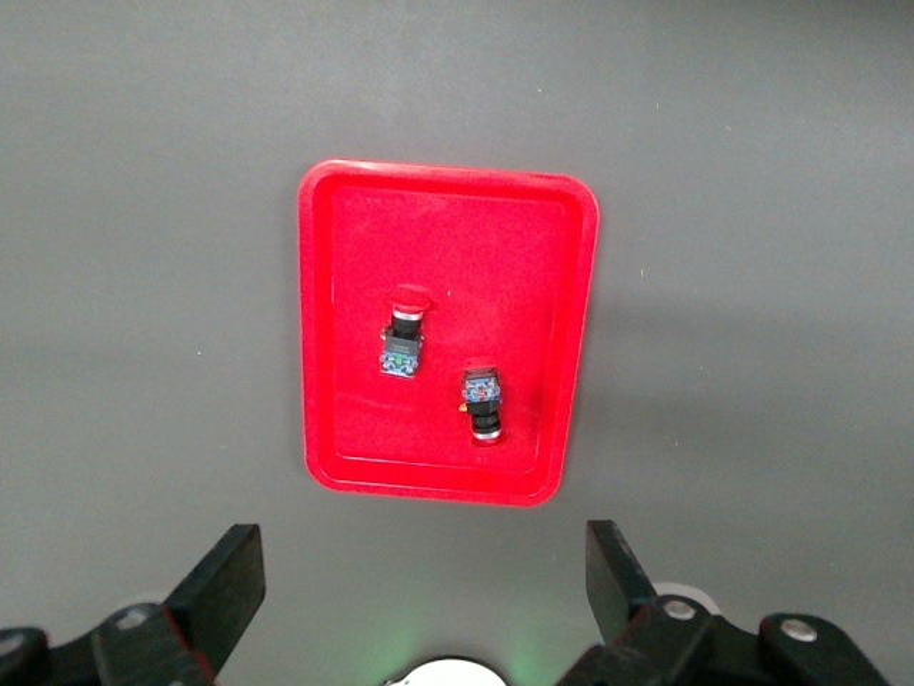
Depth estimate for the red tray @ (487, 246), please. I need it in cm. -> 51.4cm
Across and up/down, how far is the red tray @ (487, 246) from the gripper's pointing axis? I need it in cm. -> right 3.4cm, up 12.6cm
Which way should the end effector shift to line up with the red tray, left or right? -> right
